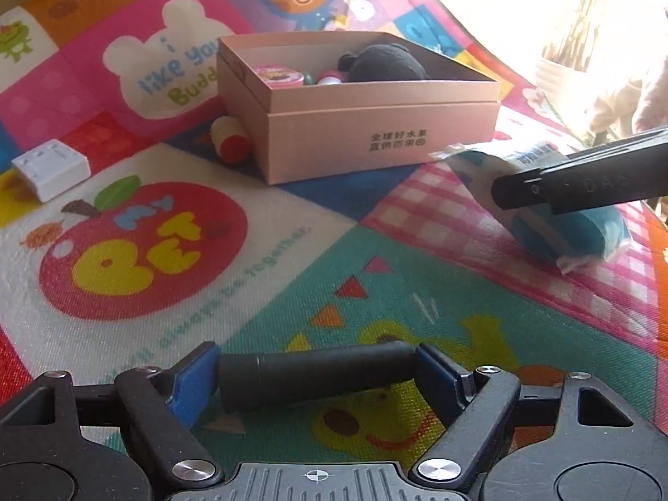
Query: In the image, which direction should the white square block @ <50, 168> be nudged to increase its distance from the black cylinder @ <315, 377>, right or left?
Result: left
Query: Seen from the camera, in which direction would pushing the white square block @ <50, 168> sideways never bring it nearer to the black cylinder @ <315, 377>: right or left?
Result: left
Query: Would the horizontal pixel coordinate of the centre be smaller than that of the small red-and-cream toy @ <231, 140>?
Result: no
